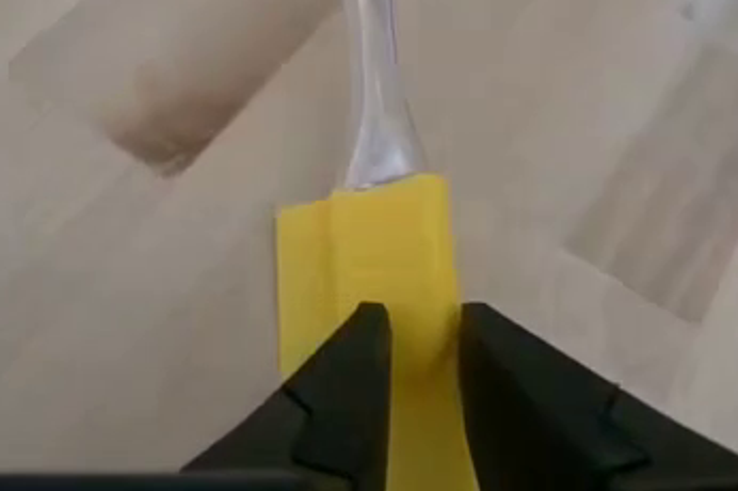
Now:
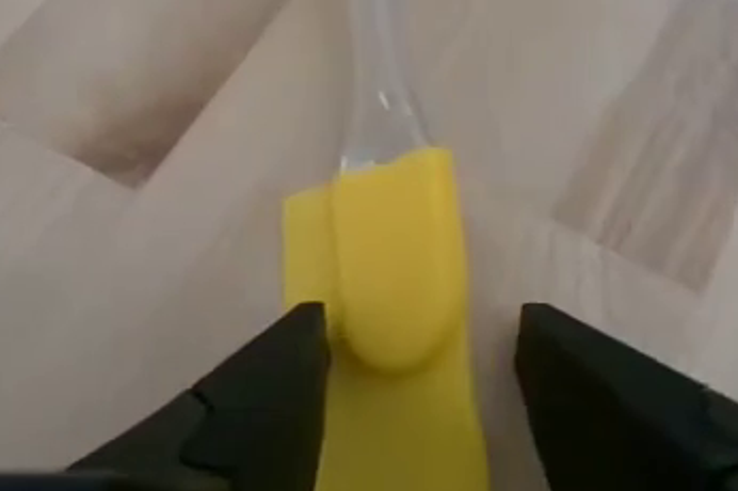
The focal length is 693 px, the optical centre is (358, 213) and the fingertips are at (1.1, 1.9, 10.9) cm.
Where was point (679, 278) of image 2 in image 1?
[679, 312]
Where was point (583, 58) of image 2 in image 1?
[604, 97]
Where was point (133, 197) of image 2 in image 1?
[167, 189]
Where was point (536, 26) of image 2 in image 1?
[561, 63]
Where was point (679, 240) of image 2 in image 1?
[682, 276]
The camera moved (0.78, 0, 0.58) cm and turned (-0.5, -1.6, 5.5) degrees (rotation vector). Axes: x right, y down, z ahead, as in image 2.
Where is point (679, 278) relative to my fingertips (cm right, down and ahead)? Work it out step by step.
In image 1: (679, 312)
Lens distortion: small
Without the rotation = (679, 312) rotated by (0.5, 1.6, -5.5) degrees = (710, 275)
Disparity in x = 710 - 679 = 31 px
Pixels from centre = 710 - 358 = 352 px
Depth = (focal length * move right - pixels from centre * move ahead) / disparity = (693 * 0.78 - 352 * 0.58) / 31 = (540.54 - 204.16) / 31 = 336.38 / 31 = 10.9 cm
Right of the camera = (x - centre x) * depth / focal length = (679 - 358) * 10.9 / 693 = 5.0 cm
Down from the camera = (y - centre y) * depth / focal length = (278 - 213) * 10.9 / 693 = 1.0 cm
Offset = (right, down, depth) - fingertips = (5.0, 1.0, 10.9) - (1.1, 1.9, 10.9) = (3.9, -0.9, 0.0) cm
If I closed now, would that point be between the fingertips? maybe
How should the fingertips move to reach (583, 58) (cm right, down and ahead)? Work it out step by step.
In image 1: (604, 97)
Lens distortion: small
Without the rotation = (604, 97) rotated by (0.5, 1.6, -5.5) degrees = (614, 65)
Disparity in x = 614 - 583 = 31 px
Pixels from centre = 614 - 358 = 256 px
Depth = (focal length * move right - pixels from centre * move ahead) / disparity = (693 * 0.78 - 256 * 0.58) / 31 = (540.54 - 148.48) / 31 = 392.06 / 31 = 12.6 cm
Right of the camera = (x - centre x) * depth / focal length = (583 - 358) * 12.6 / 693 = 4.1 cm
Down from the camera = (y - centre y) * depth / focal length = (58 - 213) * 12.6 / 693 = -2.8 cm
Offset = (right, down, depth) - fingertips = (4.1, -2.8, 12.6) - (1.1, 1.9, 10.9) = (3.0, -4.7, 1.7) cm
If I closed now, would that point be between the fingertips? no
